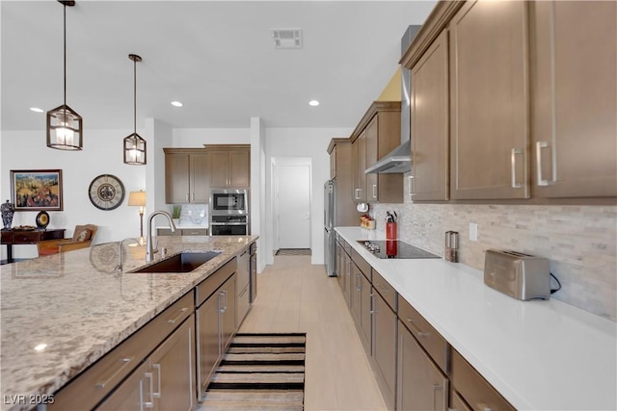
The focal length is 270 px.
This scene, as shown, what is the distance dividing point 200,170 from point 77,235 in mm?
2858

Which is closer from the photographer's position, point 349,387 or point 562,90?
point 562,90

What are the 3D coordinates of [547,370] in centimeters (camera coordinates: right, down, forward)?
(59, 41, 67)

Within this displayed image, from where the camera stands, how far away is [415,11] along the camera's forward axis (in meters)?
2.18

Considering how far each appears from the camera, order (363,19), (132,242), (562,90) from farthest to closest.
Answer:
(132,242) → (363,19) → (562,90)

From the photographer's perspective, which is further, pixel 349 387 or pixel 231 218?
pixel 231 218

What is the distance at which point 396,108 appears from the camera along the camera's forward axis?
2.84 metres

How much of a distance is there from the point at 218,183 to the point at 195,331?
388 centimetres

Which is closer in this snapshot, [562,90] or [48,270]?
[562,90]

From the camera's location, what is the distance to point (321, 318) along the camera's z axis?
3066mm

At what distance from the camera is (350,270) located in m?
3.01

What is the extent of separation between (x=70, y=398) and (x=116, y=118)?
18.6 feet

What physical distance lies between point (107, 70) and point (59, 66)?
513 millimetres

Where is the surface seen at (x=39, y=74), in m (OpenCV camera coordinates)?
(-3.30, -1.60, 3.29)

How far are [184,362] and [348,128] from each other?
5.01 m

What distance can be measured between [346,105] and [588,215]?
377 centimetres

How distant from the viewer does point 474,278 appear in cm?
147

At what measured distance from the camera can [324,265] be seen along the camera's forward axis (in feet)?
17.9

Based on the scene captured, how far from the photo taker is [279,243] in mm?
7379

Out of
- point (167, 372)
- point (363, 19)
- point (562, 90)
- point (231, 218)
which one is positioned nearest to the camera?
point (562, 90)

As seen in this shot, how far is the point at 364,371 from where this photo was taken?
2121 millimetres

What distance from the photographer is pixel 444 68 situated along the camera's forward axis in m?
1.37

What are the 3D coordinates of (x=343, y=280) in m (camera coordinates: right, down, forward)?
(0.47, 1.00, 3.57)
